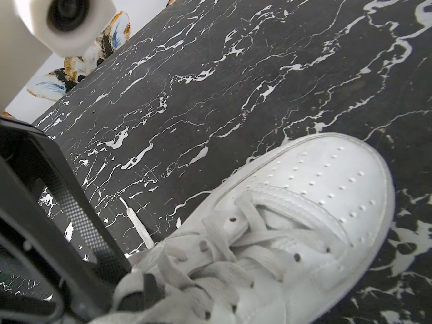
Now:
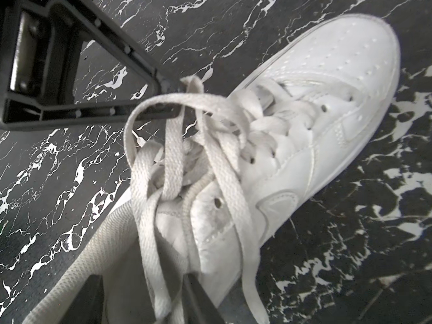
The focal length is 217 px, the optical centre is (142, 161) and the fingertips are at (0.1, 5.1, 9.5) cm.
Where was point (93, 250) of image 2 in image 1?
out of view
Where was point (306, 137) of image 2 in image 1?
[275, 291]
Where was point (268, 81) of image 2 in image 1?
[246, 202]
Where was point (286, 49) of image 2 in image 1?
[273, 156]
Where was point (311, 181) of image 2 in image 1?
out of view
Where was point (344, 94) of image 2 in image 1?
[320, 246]
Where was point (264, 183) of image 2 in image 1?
out of view
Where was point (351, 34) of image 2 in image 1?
[338, 161]
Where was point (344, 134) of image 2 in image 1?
[323, 284]
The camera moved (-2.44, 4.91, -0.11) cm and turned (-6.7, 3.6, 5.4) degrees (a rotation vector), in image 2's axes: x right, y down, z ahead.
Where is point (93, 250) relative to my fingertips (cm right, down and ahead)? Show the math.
In image 1: out of view, so can't triangulate
Depth by eye ~ 13.0 cm
Right of the camera ~ -3.0 cm
Down from the camera ~ 5.0 cm
Offset = (right, down, depth) - fingertips = (-3.0, 5.0, 13.0) - (0.1, 5.1, 9.5) = (-3.1, -0.1, 3.5) cm
Would the fingertips close on that exact spot? no
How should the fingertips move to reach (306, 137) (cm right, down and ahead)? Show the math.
In image 1: (275, 291)
Lens distortion: small, but non-square pixels can throw off triangulation
Depth by eye ~ 11.1 cm
Right of the camera ~ 8.5 cm
Down from the camera ~ -1.1 cm
Offset = (right, down, depth) - fingertips = (8.5, -1.1, 11.1) - (0.1, 5.1, 9.5) = (8.4, -6.2, 1.6) cm
Would the fingertips close on that exact spot? no
